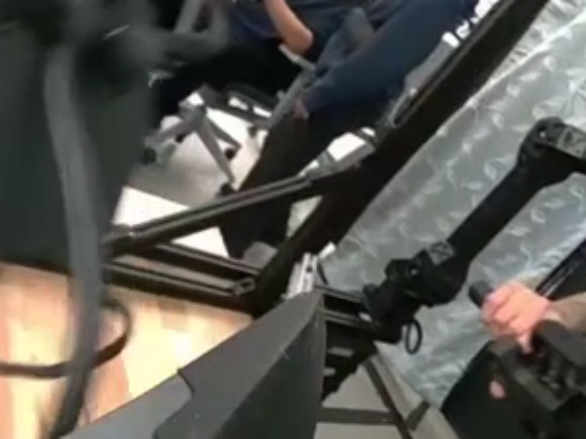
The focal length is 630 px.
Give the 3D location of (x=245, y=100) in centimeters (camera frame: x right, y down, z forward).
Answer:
(-20.0, -53.3, 292.1)

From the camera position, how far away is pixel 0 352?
1.832 ft

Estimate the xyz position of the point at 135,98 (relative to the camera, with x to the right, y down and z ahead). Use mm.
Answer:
(-41, -33, 182)

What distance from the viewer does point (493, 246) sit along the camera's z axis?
2689 mm

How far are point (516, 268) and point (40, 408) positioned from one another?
2.38 meters

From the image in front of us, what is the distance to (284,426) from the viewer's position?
0.270 feet

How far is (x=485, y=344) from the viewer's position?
2598mm

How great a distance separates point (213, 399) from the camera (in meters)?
0.07

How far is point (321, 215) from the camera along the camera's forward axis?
2.488ft

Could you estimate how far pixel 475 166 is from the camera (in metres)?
2.84

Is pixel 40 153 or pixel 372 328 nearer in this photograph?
pixel 40 153

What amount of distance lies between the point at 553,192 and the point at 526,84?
1.867 ft

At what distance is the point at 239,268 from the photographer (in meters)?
0.82

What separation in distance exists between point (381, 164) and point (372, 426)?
2.19 m

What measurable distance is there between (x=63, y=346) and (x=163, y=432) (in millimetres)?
576

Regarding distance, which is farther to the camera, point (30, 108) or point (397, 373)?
point (397, 373)

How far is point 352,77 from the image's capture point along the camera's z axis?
1869 millimetres

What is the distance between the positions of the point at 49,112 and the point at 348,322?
0.79m

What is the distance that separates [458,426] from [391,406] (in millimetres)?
319

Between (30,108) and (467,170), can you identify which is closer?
(30,108)

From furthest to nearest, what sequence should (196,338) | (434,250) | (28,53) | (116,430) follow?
(434,250) > (196,338) > (28,53) > (116,430)

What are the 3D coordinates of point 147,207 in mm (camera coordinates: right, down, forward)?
(-171, -14, 813)

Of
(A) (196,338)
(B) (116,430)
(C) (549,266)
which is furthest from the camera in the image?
(C) (549,266)
